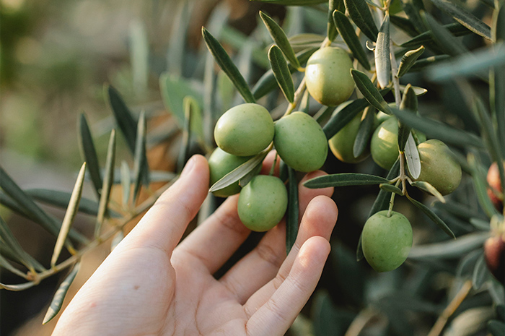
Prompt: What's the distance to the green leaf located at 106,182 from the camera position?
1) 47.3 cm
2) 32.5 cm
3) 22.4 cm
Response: 3

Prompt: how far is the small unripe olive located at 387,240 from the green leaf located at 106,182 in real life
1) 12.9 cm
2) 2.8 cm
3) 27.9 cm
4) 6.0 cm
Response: 1

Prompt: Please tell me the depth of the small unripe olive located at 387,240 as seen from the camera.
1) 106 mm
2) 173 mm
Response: 2

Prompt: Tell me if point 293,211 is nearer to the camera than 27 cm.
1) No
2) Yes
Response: 2

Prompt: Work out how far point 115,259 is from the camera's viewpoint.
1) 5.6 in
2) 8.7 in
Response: 2

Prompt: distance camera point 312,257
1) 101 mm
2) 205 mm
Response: 2

